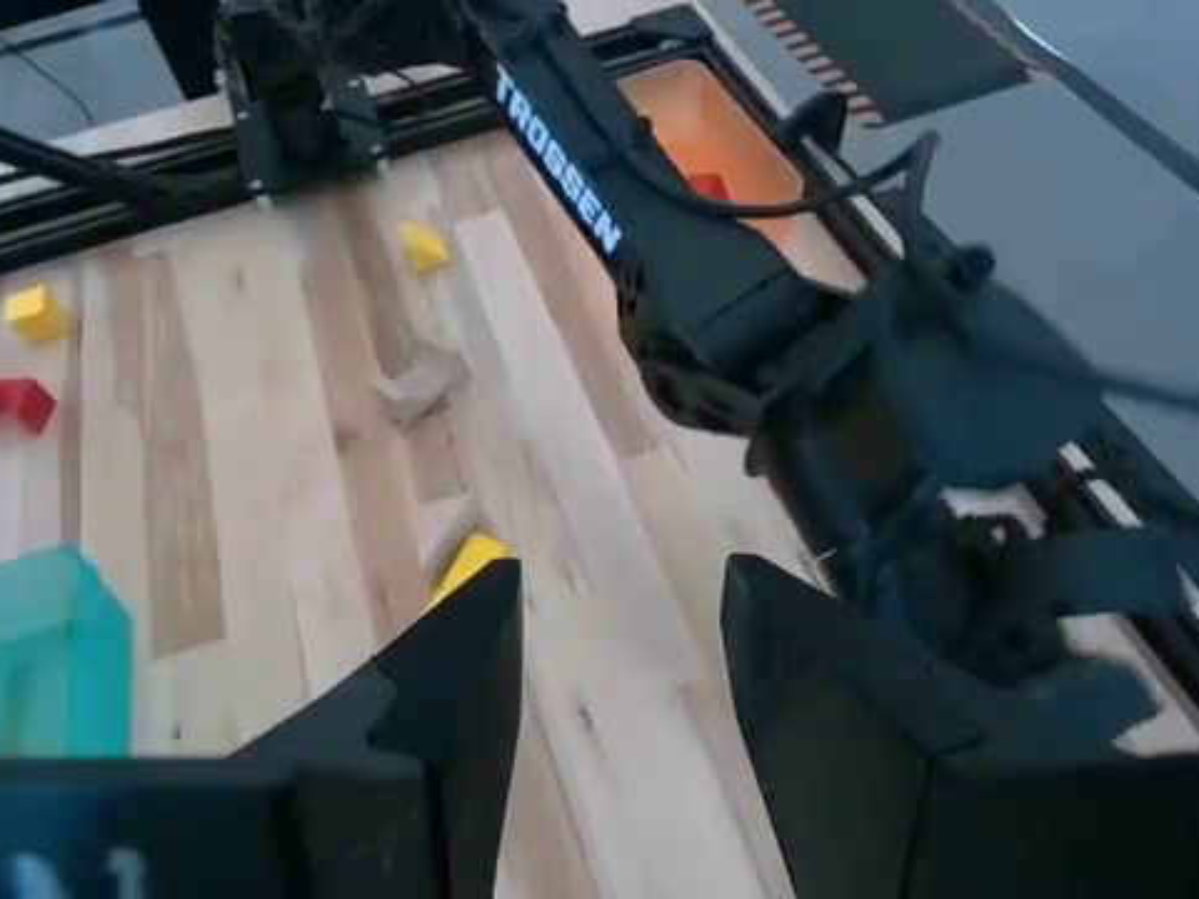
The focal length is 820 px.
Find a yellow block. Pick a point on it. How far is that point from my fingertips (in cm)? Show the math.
Where the fingertips would meet: at (625, 594), depth ≈ 10.9 cm
Yellow block: at (33, 315), depth ≈ 62.9 cm
Forward = object depth − fingertip depth = 62.9 − 10.9 = 52.0 cm
Right of the fingertips ≈ -41.1 cm
Down from the fingertips ≈ -12.8 cm
Distance = √(forward² + right² + down²) = √(52.0² + (-41.1)² + (-12.8)²) = 67.5 cm
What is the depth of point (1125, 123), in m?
1.93
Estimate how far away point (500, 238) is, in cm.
66.9
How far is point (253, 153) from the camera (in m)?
0.70
